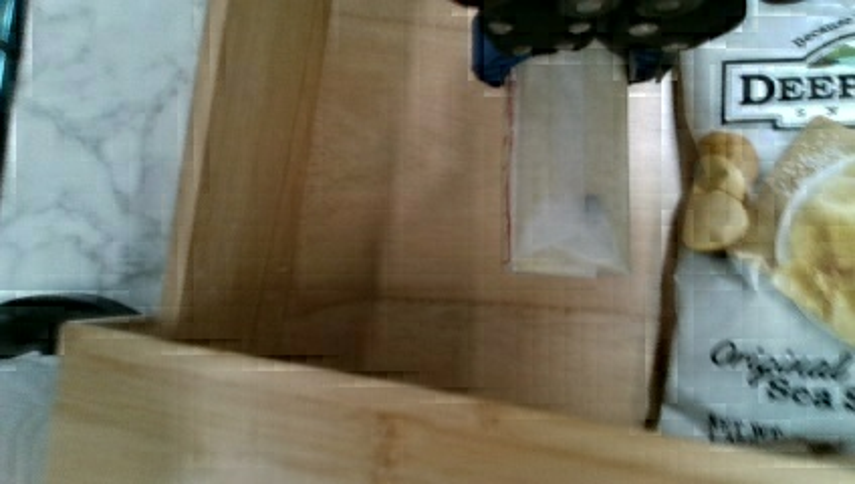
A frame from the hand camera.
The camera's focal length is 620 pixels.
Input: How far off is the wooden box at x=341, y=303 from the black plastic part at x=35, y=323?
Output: 17.5 cm
